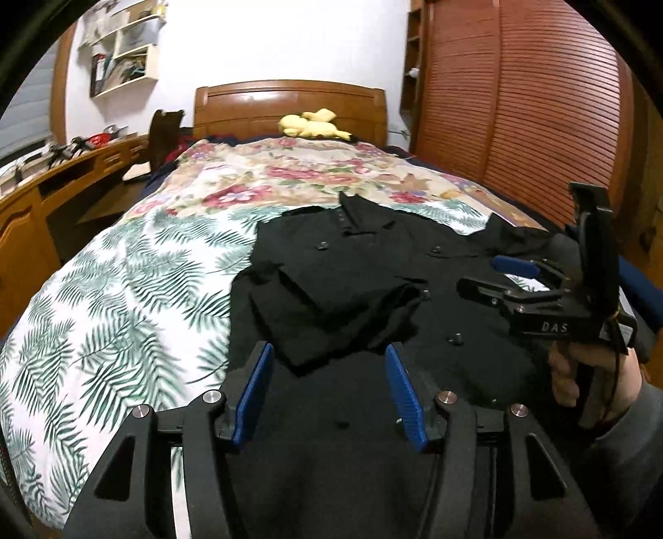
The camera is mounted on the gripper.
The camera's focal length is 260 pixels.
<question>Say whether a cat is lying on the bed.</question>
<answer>No, there is no cat on the bed.</answer>
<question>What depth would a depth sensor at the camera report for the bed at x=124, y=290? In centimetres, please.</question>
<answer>29.4</answer>
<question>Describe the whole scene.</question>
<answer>A bedroom is seen through a wide-angle lens, with a black button-up garment laid on a bed that has leaf-patterned and floral bedding. A wooden desk runs along the left, a slatted wooden wardrobe stands on the right, and white shelves hang on the far wall. Two gripper fingers with blue pads reach in from the bottom, and a hand on the right holds another black gripper device.</answer>
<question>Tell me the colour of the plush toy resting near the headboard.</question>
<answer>The plush toy is yellow.</answer>
